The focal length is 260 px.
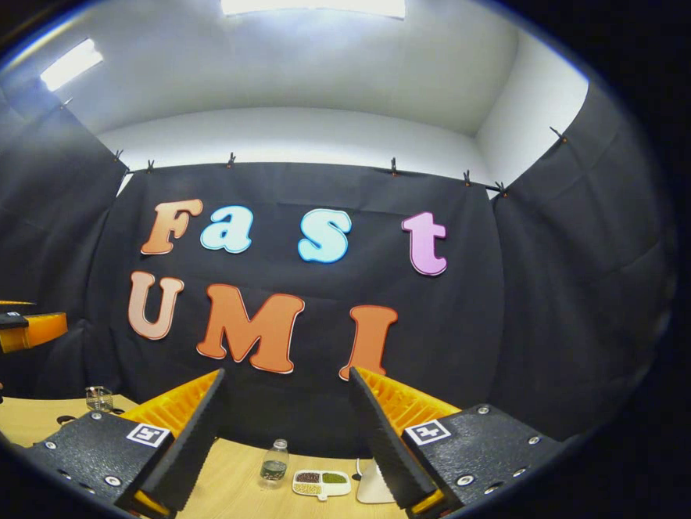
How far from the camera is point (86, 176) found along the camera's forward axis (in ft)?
2.514

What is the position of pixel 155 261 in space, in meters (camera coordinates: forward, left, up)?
(0.855, 0.770, 0.008)

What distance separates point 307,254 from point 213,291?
375 mm

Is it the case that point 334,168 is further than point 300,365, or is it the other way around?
point 334,168

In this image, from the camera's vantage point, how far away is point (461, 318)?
0.848m

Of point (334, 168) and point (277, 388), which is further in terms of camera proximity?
point (334, 168)

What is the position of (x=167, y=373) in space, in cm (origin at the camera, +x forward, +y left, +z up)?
(71.5, 65.3, -49.7)

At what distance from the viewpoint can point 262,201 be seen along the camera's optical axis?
3.256 ft

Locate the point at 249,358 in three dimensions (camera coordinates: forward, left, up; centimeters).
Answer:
(75.7, 30.6, -37.3)

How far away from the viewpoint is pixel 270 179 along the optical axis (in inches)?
40.80

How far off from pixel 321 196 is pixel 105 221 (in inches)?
40.83

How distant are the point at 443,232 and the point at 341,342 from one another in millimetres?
611

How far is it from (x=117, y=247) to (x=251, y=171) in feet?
2.403

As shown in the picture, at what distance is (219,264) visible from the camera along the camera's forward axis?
870mm

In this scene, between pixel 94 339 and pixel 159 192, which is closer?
pixel 94 339

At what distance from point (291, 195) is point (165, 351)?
0.883 metres

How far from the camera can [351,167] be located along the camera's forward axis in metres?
1.088

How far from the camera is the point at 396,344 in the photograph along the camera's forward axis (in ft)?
2.669

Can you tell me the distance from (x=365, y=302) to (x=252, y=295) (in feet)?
1.264

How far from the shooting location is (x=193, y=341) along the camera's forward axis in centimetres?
76.7

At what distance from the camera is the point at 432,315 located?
0.850 metres
